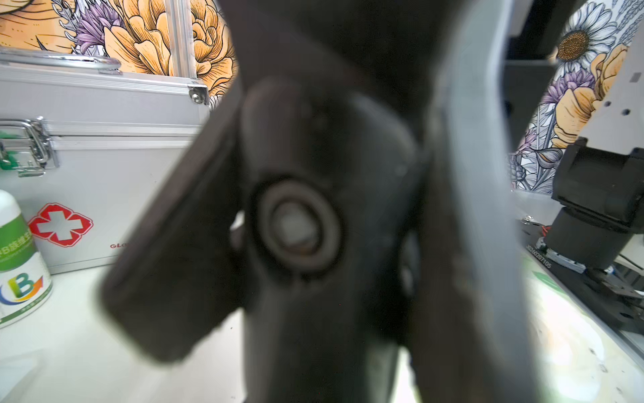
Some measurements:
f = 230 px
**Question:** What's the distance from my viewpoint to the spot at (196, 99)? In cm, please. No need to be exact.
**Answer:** 20 centimetres

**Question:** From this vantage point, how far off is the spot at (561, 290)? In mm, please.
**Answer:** 263 millimetres

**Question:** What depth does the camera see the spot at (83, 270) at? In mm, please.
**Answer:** 215 millimetres

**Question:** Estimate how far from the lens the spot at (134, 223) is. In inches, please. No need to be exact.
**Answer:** 9 inches

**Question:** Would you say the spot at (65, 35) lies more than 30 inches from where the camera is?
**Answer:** No

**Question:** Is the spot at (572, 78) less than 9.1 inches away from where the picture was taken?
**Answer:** No

